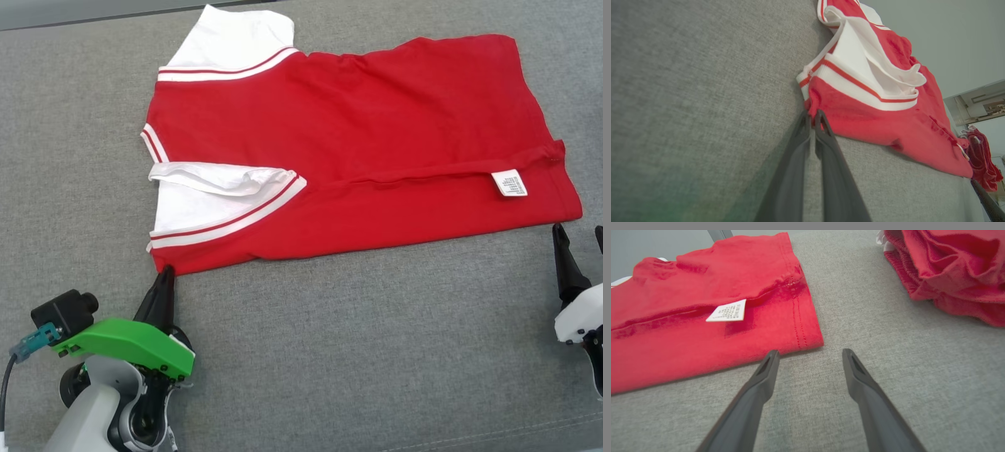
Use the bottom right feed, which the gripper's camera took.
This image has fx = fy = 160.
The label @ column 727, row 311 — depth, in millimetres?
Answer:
128 mm
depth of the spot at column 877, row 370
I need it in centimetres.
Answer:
10.8 cm
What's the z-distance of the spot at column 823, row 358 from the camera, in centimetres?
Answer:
11.6 cm
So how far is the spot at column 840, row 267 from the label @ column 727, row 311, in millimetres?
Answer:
134 mm
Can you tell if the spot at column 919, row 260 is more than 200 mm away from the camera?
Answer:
No
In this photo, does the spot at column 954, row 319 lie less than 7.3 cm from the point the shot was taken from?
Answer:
No
